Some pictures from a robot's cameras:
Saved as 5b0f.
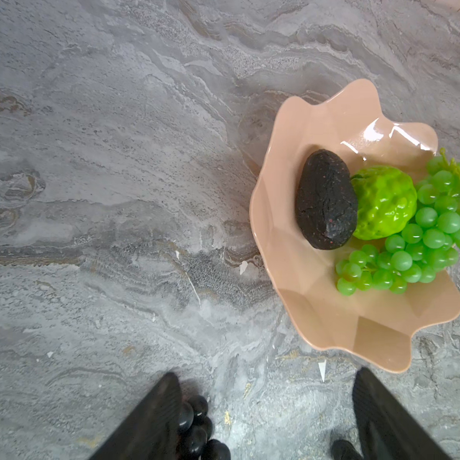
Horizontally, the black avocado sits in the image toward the right.
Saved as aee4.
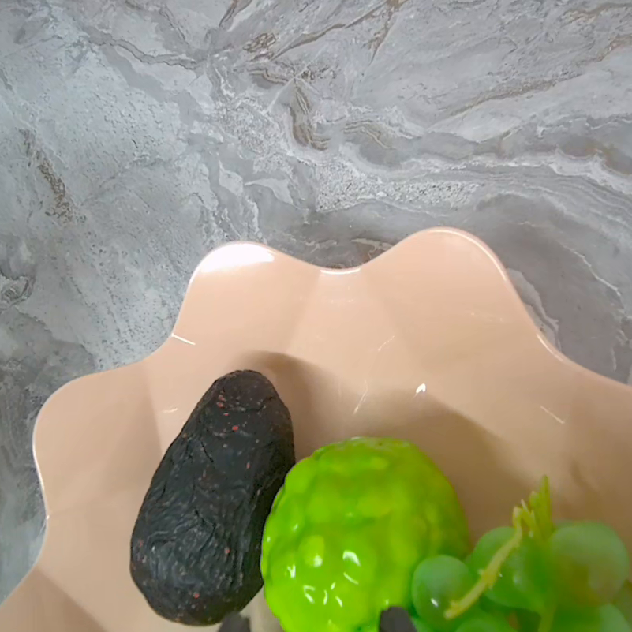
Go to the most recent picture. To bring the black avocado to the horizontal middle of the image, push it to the right.
